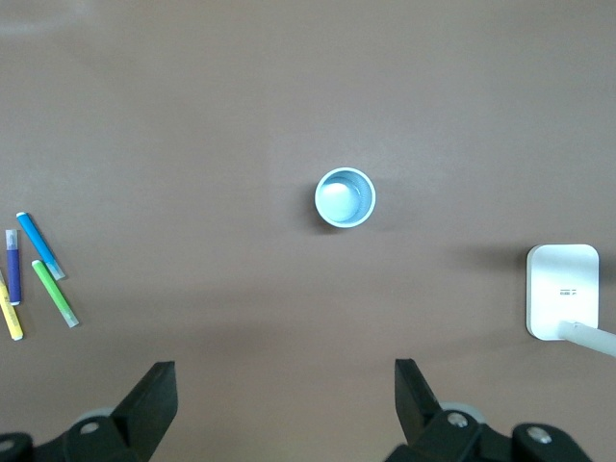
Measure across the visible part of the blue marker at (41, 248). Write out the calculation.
Actual size ≈ 13.1 cm
Opposite edges: (20, 213), (60, 278)
Apparent size = √((60 - 20)² + (278 - 213)²) = 76 px
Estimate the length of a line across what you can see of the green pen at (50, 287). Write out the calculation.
Actual size ≈ 12.9 cm
Opposite edges: (35, 261), (74, 325)
Apparent size = √((74 - 35)² + (325 - 261)²) = 75 px
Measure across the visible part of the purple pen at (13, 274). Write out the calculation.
Actual size ≈ 13.0 cm
Opposite edges: (11, 229), (15, 304)
Apparent size = √((15 - 11)² + (304 - 229)²) = 75 px
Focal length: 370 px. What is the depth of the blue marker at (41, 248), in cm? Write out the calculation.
Depth = focal length × actual size / apparent size = 370 × 13.1 / 76 = 63.8 cm
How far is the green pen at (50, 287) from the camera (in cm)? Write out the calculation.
Depth = focal length × actual size / apparent size = 370 × 12.9 / 75 = 63.6 cm
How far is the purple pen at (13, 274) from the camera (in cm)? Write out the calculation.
Depth = focal length × actual size / apparent size = 370 × 13.0 / 75 = 64.1 cm
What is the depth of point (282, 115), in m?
0.643
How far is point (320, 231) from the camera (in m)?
0.652
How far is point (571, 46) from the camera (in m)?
0.643
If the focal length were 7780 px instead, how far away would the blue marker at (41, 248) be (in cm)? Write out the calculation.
Depth = focal length × actual size / apparent size = 7780 × 13.1 / 76 = 1341.0 cm
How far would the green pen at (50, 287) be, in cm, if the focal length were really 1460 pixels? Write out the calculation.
Depth = focal length × actual size / apparent size = 1460 × 12.9 / 75 = 251.1 cm
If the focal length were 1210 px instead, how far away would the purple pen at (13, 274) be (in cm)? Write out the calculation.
Depth = focal length × actual size / apparent size = 1210 × 13.0 / 75 = 209.7 cm
